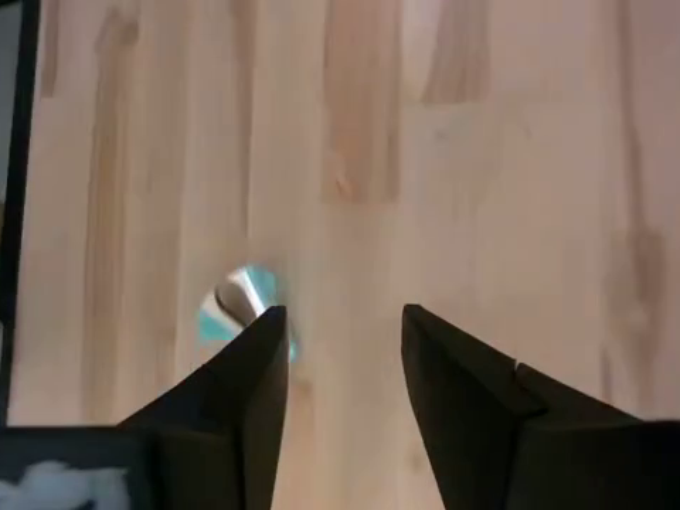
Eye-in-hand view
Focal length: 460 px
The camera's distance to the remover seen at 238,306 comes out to 25.0 cm.
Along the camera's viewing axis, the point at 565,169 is 21.4 cm out.
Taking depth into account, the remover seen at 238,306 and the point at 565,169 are 17.5 cm apart.
